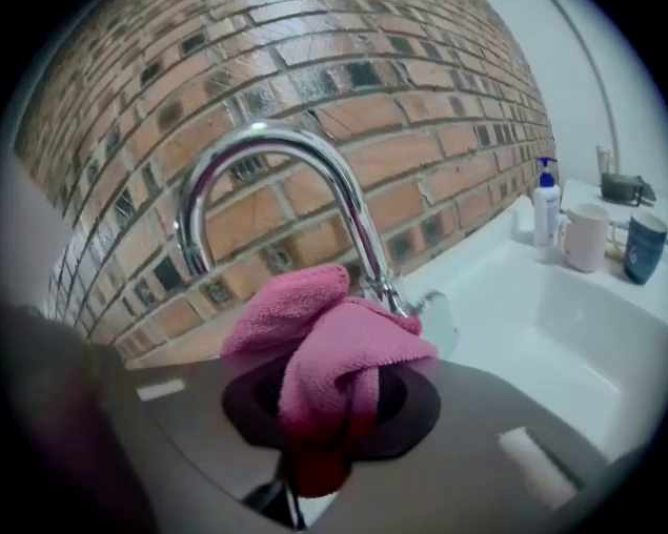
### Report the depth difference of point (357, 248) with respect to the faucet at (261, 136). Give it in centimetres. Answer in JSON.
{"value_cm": 6}

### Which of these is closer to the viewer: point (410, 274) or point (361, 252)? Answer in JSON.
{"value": "point (361, 252)"}

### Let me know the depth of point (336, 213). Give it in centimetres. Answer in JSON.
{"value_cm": 19}

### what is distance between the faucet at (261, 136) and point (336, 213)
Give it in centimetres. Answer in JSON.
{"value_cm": 12}

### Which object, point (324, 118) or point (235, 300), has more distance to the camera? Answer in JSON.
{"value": "point (235, 300)"}

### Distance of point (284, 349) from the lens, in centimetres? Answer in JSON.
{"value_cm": 8}

